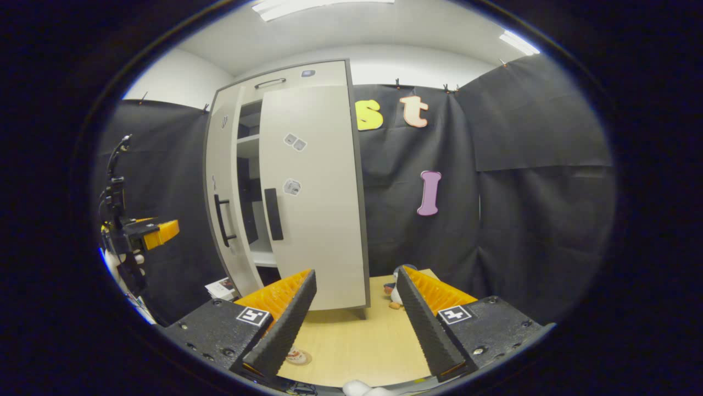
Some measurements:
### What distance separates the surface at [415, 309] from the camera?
8.7 cm

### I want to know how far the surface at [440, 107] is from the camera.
86.4 cm

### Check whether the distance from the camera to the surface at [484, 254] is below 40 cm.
Nope

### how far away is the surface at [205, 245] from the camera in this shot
69.5 cm

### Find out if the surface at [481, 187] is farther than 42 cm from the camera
Yep

